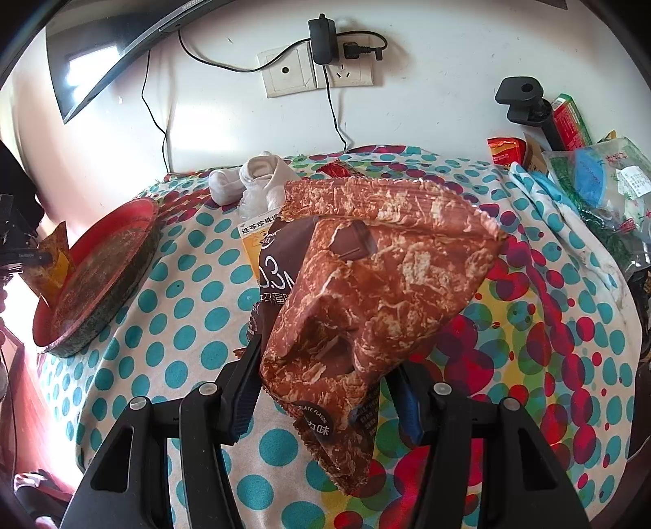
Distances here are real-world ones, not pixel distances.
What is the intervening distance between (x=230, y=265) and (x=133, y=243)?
233mm

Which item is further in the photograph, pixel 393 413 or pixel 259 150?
pixel 259 150

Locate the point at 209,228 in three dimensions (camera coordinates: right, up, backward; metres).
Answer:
(-0.148, 0.060, -0.291)

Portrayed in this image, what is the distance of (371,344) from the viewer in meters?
0.068

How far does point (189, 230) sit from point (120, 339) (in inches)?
6.16

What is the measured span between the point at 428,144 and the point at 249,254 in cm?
33.6

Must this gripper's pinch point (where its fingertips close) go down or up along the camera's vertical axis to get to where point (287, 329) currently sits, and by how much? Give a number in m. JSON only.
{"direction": "up", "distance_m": 0.018}

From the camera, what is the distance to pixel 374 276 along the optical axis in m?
0.070

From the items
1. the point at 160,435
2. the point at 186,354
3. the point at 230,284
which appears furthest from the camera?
the point at 230,284

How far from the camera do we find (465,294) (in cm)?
6.0

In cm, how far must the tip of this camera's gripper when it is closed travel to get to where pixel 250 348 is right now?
4.5

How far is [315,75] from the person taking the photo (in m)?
0.283

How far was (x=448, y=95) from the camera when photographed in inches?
10.56

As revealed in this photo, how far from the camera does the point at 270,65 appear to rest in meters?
0.277

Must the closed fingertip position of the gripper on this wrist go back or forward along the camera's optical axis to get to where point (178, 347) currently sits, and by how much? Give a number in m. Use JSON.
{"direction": "forward", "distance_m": 0.051}

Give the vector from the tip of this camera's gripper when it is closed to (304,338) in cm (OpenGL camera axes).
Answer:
(-0.8, 1.6, 5.0)

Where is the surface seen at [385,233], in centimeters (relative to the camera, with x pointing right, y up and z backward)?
(1.8, 1.3, -7.2)

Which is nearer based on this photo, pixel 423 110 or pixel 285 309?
pixel 285 309

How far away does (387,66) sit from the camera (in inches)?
10.22

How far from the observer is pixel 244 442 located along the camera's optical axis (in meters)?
0.126

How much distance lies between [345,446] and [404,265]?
7.0 centimetres

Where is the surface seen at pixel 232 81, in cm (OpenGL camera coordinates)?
(-15.7, 32.9, -30.5)

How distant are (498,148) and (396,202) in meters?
0.392

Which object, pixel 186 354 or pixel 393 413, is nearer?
pixel 393 413

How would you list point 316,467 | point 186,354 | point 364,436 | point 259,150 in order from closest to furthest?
point 364,436 → point 316,467 → point 186,354 → point 259,150

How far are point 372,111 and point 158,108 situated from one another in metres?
0.429

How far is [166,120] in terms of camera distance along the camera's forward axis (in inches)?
14.41
